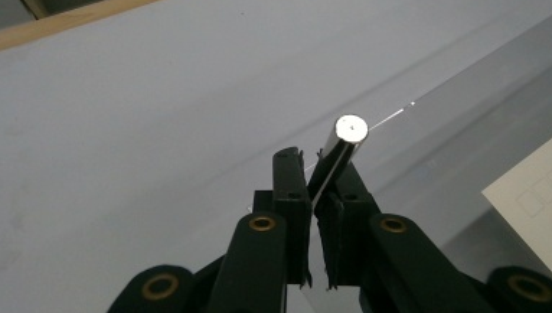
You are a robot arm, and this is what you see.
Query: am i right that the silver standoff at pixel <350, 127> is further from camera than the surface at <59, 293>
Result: no
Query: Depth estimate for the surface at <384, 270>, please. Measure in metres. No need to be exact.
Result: 0.06 m.
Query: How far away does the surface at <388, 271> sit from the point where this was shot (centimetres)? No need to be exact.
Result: It's roughly 6 cm from the lens.
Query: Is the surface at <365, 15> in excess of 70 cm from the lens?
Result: no
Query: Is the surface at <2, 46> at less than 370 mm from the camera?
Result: yes
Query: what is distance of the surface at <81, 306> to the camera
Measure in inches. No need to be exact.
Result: 6 in, roughly.
